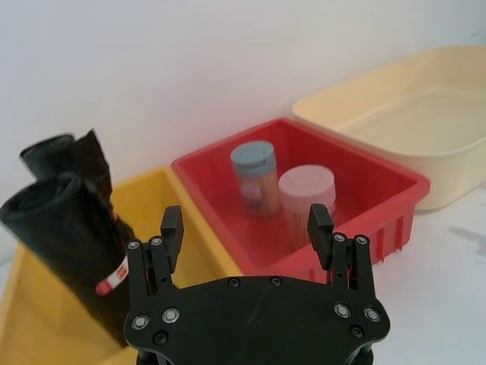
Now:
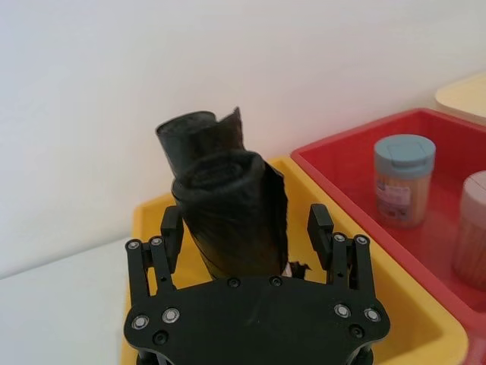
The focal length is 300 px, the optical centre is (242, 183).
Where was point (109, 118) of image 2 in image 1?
out of view
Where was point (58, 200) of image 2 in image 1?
out of view
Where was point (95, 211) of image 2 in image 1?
out of view
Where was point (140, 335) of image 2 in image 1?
on the gripper
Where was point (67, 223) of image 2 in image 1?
out of view
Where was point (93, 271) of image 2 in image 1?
out of view
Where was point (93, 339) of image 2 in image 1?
out of view
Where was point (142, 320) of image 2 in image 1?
on the gripper
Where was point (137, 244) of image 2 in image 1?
on the gripper
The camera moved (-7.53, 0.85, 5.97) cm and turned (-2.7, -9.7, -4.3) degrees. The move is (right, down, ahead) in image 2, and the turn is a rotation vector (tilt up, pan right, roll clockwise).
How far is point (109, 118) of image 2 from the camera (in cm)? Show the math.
In image 1: out of view, so can't triangulate
Depth by eye ≈ 31.3 cm
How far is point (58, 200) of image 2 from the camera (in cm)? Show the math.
In image 1: out of view, so can't triangulate
Depth by eye ≈ 33.2 cm
